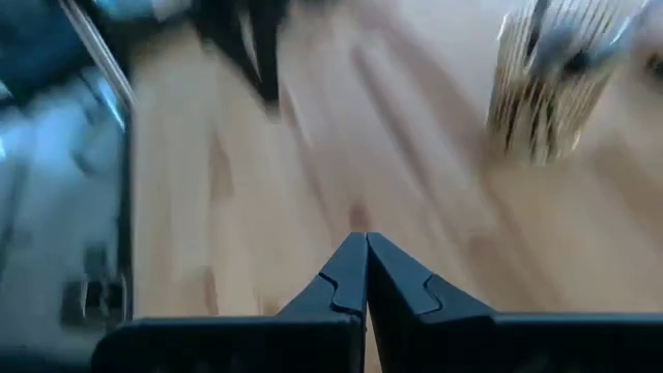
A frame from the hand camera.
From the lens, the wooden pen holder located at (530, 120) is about 26.2 centimetres away.
